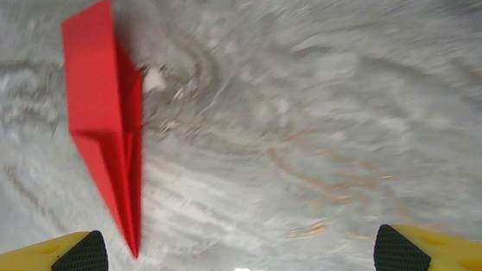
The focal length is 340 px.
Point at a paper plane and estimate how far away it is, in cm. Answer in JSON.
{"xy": [101, 108], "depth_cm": 25.6}
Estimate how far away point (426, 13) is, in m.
0.16
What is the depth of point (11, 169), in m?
0.35
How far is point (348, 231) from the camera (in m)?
0.18
